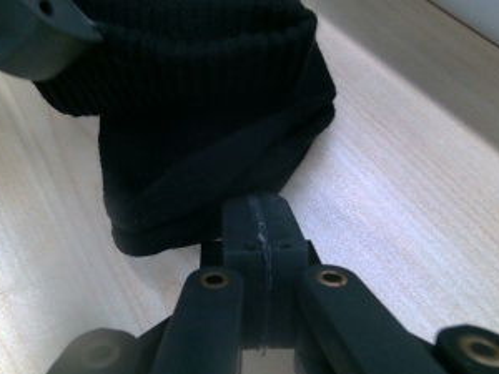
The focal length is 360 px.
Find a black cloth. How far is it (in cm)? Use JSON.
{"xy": [202, 78], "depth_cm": 8.6}
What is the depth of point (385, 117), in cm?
12.0
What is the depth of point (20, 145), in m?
0.14
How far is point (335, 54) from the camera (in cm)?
13.0
